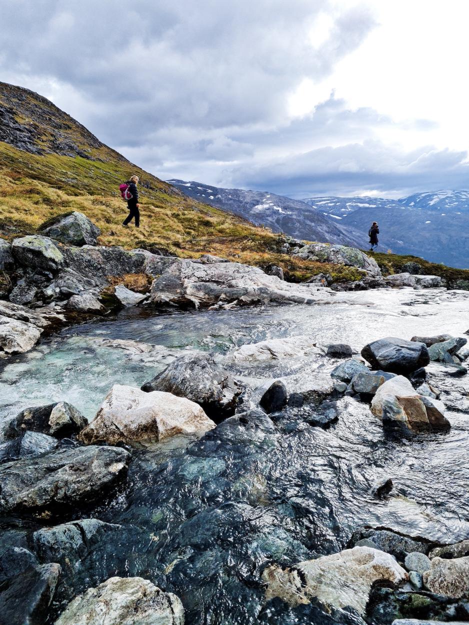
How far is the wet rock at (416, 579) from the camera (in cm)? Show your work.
Edges: (414, 571), (418, 590)
Actual size ≈ 24.9 cm
Apparent size = √((418 - 414)² + (590 - 571)²) = 19 px
Focal length ≈ 310 px
Depth = focal length × actual size / apparent size = 310 × 24.9 / 19 = 406.3 cm
